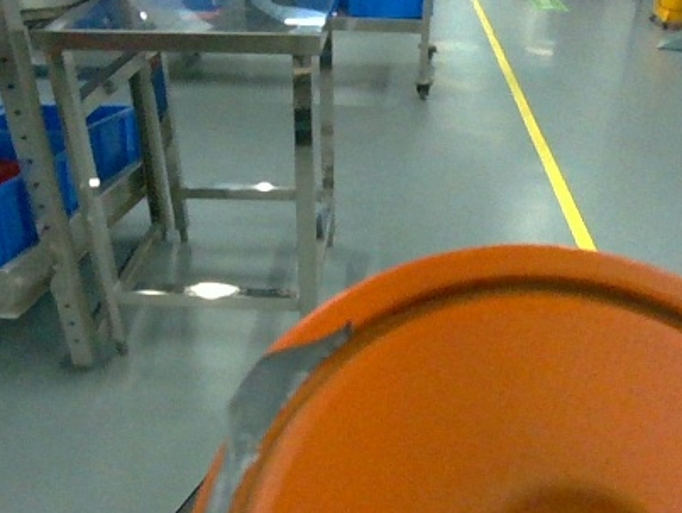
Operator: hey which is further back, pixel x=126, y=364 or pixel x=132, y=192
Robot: Pixel x=132, y=192.
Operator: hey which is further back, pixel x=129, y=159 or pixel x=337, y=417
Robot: Pixel x=129, y=159.
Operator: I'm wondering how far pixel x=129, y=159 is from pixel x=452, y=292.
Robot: 217.3 cm.
